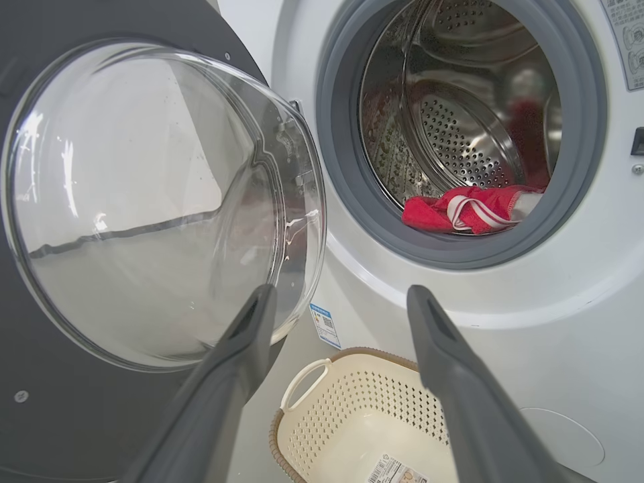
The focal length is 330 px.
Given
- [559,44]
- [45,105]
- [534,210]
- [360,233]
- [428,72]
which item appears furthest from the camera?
[428,72]

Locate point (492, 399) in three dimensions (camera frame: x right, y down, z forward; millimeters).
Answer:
(34, 31, 64)

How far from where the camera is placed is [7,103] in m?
0.177

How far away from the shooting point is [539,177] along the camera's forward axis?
0.575 metres

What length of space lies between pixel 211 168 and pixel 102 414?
19.2 cm

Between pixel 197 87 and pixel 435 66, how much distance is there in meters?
0.473

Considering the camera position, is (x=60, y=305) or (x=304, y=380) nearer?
(x=60, y=305)

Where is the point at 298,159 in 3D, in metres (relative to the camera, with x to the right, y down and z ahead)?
(-0.024, -0.081, 0.323)

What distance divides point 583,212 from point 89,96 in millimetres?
386

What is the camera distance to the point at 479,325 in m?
0.398

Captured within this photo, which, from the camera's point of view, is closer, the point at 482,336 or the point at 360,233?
the point at 482,336

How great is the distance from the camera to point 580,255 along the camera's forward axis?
0.964 feet

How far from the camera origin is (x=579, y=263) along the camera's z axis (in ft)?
0.976

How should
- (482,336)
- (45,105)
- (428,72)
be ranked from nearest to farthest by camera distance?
(45,105) < (482,336) < (428,72)

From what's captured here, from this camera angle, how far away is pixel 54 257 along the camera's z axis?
0.630 ft

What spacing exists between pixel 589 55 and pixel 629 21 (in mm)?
29

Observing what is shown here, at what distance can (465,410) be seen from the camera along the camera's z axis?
0.211 ft

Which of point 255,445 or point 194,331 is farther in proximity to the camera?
point 255,445

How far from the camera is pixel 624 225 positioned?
0.845 feet

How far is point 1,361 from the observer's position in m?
0.173

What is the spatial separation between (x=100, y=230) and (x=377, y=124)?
49.7 centimetres

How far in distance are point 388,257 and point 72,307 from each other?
0.369 m

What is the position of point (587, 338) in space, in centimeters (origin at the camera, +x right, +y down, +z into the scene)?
(25.7, 9.4, 30.8)
